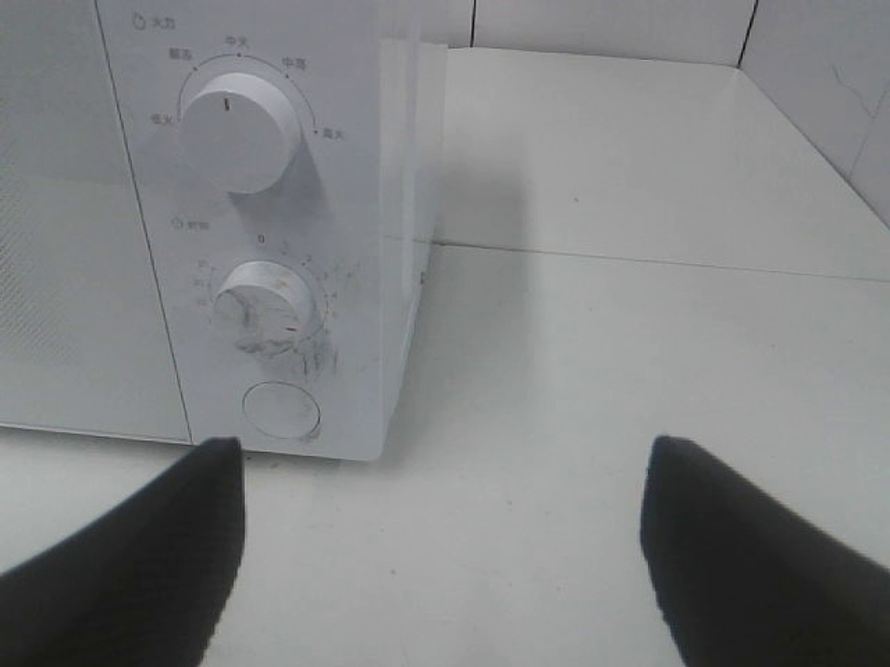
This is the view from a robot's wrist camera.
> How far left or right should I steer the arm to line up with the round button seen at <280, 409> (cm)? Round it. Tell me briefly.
Estimate: 7 centimeters left.
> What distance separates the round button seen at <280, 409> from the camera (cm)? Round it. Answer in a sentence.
The round button seen at <280, 409> sits about 32 centimeters away.
